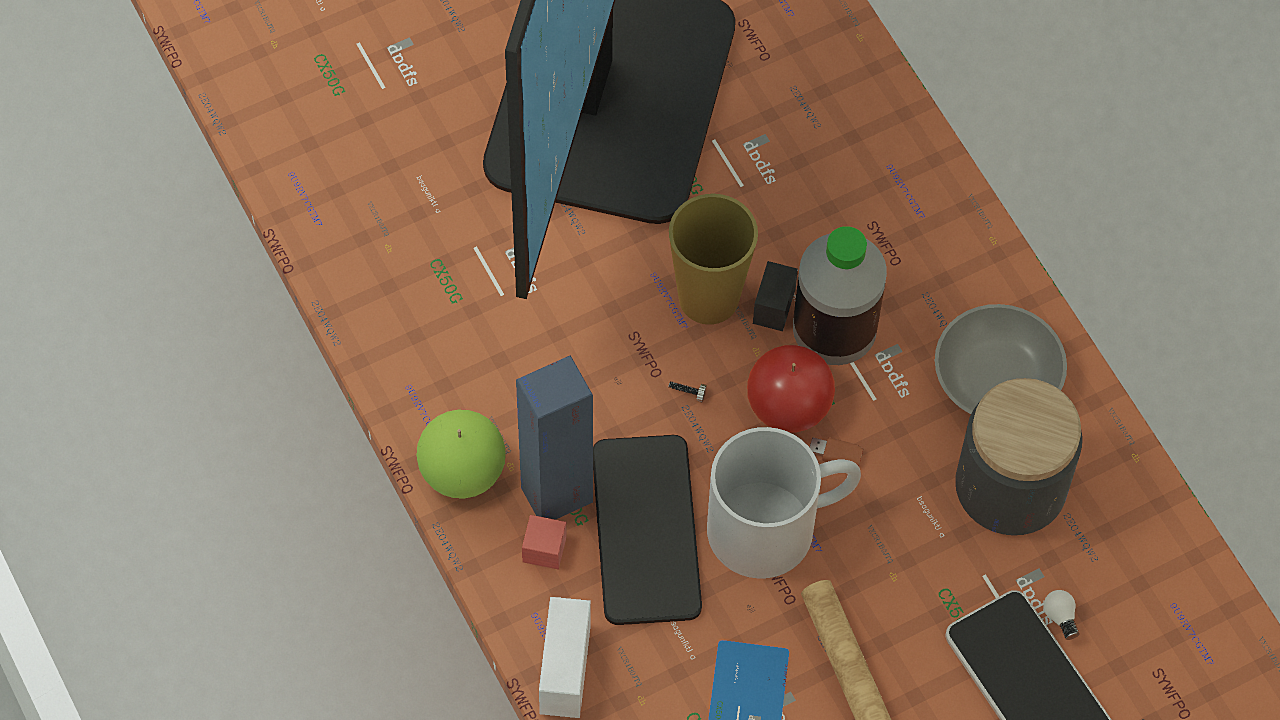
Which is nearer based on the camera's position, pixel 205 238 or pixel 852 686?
pixel 852 686

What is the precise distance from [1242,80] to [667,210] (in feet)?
3.378

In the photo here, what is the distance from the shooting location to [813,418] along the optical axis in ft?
8.109

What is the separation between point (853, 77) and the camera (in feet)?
8.712

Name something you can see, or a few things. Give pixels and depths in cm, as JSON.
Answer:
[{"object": "cup", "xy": [711, 255], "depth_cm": 254.6}, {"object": "box", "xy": [565, 657], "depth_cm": 236.8}]

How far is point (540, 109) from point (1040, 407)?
452mm

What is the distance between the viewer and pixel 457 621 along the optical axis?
310.4 cm

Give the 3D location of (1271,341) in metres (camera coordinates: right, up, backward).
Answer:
(0.639, 0.019, -3.253)

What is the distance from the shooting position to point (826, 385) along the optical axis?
2469 mm

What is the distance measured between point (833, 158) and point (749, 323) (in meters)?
0.168

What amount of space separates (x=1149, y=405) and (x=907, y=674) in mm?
879

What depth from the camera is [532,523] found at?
2.439 m

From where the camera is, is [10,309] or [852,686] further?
[10,309]

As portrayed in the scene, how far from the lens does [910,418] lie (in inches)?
99.00

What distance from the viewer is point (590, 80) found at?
246.9 centimetres

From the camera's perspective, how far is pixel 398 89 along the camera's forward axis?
8.677ft

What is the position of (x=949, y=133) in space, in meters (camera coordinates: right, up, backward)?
(0.253, 0.185, -2.632)

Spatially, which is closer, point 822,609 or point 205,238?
point 822,609
